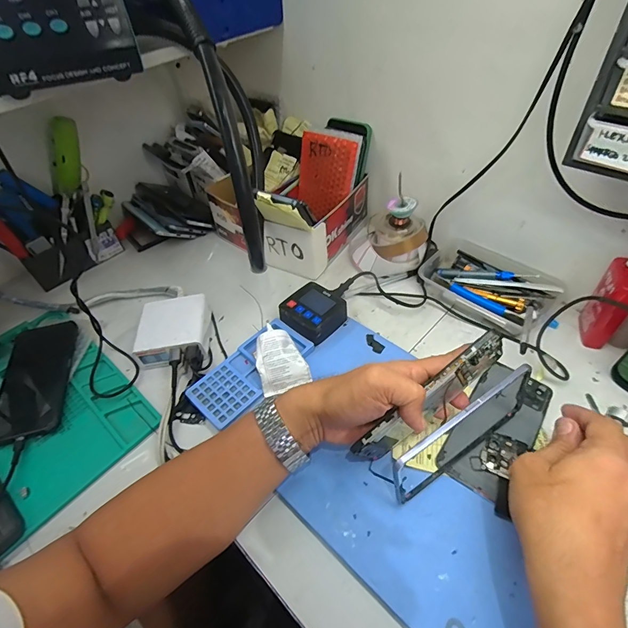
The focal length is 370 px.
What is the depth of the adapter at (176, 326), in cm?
50.0
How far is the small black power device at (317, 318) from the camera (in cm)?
50.4
